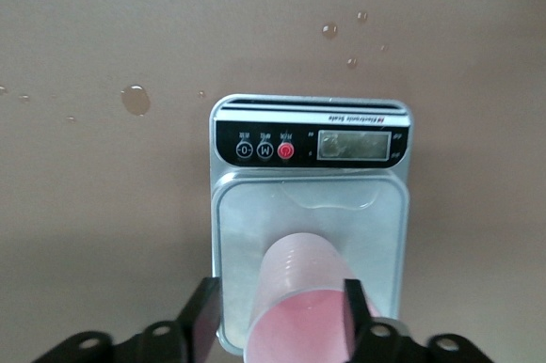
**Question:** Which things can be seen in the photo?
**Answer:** a digital scale, a pink cup, black gripper fingers, liquid drops

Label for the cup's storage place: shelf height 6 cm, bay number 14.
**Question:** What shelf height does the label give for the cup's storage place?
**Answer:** 6 cm

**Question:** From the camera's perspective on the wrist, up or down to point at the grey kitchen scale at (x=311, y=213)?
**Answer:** Shift up, then it points at the grey kitchen scale at (x=311, y=213).

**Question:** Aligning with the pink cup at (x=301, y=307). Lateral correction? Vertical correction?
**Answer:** I'd say 0.9 cm right and 2.4 cm down.

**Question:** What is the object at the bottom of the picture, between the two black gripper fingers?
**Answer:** a pink cup

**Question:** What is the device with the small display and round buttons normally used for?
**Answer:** It is used for weighing things.

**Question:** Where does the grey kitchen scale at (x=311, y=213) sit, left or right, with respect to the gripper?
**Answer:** Right, I think.

